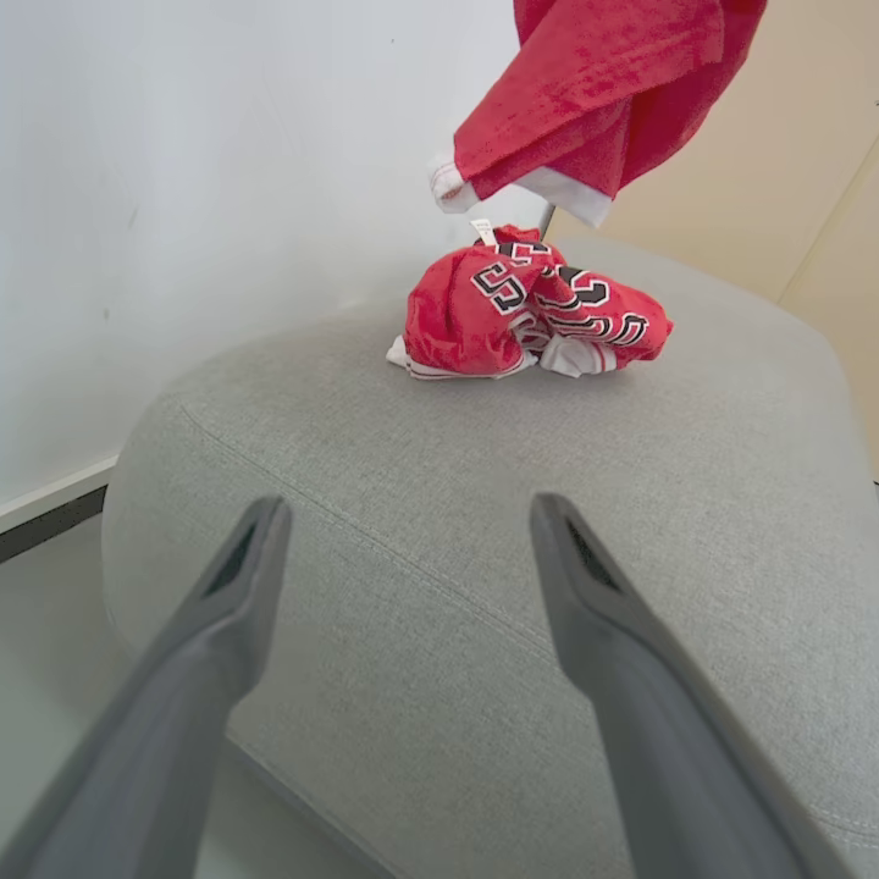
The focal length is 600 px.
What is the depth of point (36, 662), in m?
0.57
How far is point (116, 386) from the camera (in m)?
0.66
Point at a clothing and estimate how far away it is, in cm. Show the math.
Pixel: (512, 309)
Endpoints: (408, 303), (652, 299)
Size in pixels = √((652 − 408)² + (303 − 299)²) = 244 px
True size ≈ 17.9 cm
Depth = focal length × true size / size in pixels = 600 × 17.9 / 244 = 44.0 cm
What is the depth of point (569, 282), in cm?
42.1
